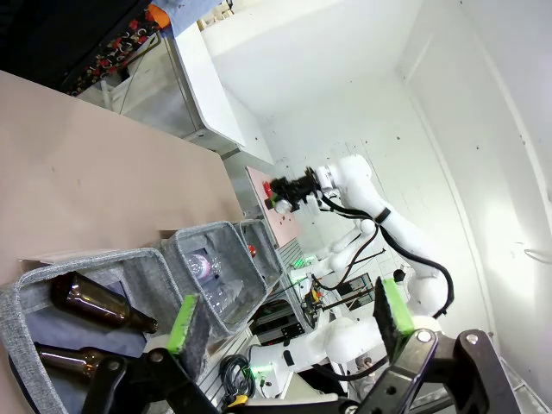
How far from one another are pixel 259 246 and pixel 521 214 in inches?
97.61

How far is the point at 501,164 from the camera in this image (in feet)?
7.483

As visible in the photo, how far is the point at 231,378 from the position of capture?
2.798 ft

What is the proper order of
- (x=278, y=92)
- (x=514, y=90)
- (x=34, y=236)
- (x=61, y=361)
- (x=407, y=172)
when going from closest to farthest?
(x=61, y=361) < (x=34, y=236) < (x=514, y=90) < (x=278, y=92) < (x=407, y=172)

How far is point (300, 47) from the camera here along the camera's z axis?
237.3 centimetres

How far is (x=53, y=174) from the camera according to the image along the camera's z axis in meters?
0.398

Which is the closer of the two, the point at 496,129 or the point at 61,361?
the point at 61,361

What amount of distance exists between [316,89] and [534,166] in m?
2.406

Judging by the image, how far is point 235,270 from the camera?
0.827 metres

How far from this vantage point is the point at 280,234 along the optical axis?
93.92 inches

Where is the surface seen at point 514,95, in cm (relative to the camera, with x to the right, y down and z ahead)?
(182.0, -88.9, 177.1)

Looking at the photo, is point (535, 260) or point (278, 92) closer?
point (535, 260)

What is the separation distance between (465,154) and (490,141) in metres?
0.531

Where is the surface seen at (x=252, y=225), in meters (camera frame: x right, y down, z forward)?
(-0.087, 0.050, 1.140)

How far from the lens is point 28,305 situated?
277 mm

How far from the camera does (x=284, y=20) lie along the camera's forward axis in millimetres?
1900

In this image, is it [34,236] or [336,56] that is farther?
[336,56]

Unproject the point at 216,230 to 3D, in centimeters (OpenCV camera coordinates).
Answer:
(-15.6, 5.0, 81.2)

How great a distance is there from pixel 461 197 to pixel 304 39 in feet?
8.237

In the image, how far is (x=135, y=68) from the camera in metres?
1.995

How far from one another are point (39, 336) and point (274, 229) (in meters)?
1.972

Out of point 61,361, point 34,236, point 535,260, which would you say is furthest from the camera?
point 535,260

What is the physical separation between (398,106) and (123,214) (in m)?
3.721
